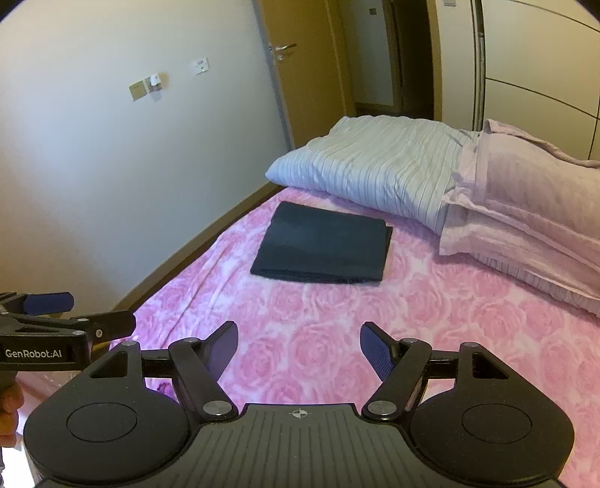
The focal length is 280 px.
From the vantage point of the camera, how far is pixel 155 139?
4.473ft

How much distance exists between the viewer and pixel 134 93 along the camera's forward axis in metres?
1.12

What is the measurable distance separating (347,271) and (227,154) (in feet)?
5.18

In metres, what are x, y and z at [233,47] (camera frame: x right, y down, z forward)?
(-0.463, -1.448, 1.457)

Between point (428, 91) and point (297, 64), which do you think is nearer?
point (297, 64)

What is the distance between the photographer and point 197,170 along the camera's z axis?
5.563ft

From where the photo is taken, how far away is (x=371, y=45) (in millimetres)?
2410

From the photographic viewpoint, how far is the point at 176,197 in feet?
5.39

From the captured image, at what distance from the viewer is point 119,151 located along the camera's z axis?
121.2 cm

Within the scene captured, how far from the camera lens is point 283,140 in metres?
2.19

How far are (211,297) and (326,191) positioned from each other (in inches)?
19.78

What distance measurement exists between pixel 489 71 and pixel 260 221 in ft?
6.18

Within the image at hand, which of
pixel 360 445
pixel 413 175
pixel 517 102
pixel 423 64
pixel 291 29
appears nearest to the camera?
pixel 360 445

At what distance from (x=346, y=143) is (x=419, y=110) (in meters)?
3.11

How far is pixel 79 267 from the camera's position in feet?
4.04

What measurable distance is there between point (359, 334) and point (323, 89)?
8.186ft

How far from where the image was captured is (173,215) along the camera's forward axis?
1677 mm

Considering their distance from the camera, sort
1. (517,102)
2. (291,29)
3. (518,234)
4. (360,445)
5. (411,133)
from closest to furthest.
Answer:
(360,445) → (518,234) → (411,133) → (517,102) → (291,29)

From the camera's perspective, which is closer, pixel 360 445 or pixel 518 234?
pixel 360 445

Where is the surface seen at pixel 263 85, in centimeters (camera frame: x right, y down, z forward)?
(-29.0, -132.1, 180.3)

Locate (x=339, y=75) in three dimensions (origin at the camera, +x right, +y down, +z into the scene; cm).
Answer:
(38.8, -188.7, 238.4)

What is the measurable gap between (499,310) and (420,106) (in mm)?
3672
